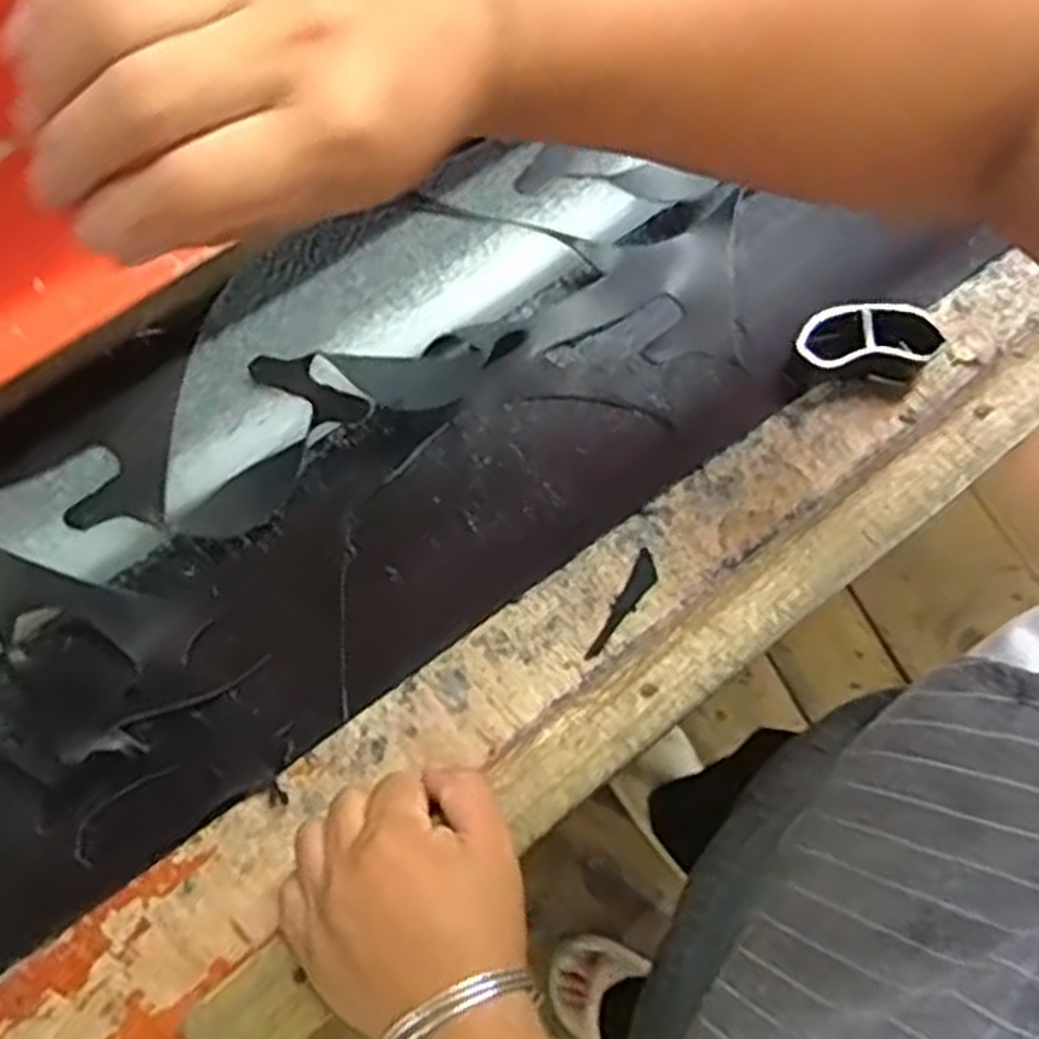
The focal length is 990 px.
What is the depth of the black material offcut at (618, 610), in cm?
51.8
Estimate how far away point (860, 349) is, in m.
0.532
